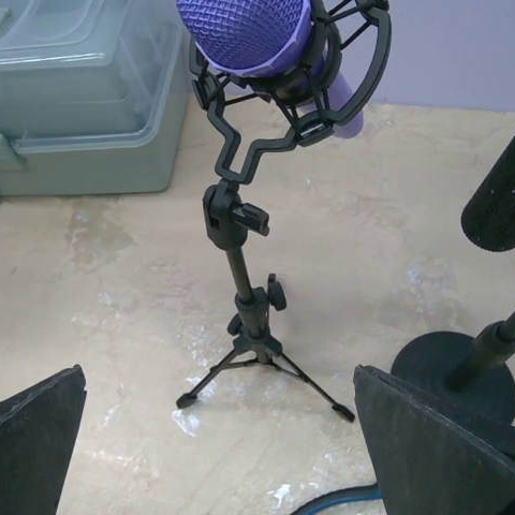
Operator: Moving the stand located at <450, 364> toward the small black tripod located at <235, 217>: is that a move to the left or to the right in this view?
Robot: left
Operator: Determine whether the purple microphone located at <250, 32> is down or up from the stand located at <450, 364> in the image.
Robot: up
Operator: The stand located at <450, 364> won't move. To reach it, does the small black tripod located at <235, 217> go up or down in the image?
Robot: down
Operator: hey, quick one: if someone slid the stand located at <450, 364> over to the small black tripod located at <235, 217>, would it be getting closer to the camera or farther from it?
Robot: closer
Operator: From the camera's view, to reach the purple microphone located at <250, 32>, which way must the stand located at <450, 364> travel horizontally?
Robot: left
